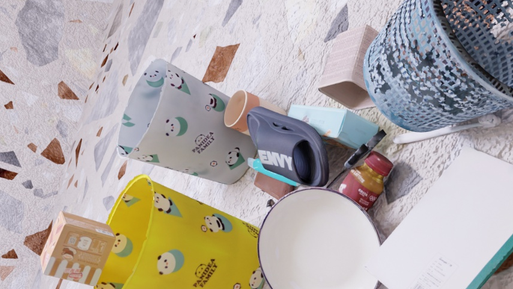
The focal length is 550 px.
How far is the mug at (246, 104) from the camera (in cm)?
115.2
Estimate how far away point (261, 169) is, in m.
1.028
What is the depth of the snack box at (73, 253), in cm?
96.7
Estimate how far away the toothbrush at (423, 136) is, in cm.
76.8
